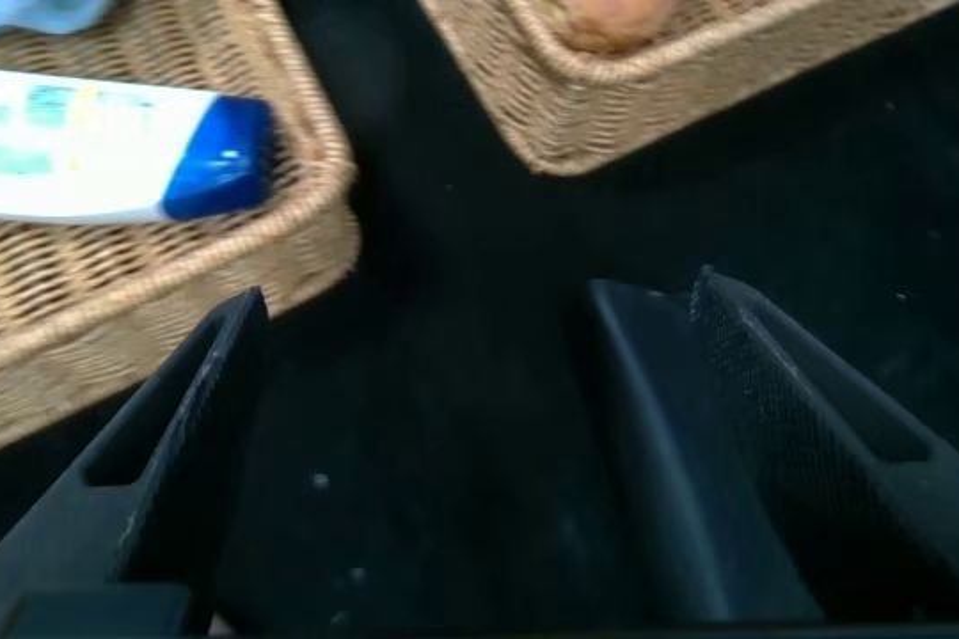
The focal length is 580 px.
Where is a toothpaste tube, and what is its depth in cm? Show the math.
Position in the image: (54, 123)
Opposite edges: (62, 222), (77, 78)
Span in pixels = √((77 - 62)² + (222 - 78)²) = 145 px
True span ≈ 5.5 cm
Distance from the camera = focal length · true span / span in pixels = 580 · 5.5 / 145 = 22.0 cm
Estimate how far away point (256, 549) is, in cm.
21.5
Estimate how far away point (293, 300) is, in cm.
24.3
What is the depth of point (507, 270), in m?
0.257
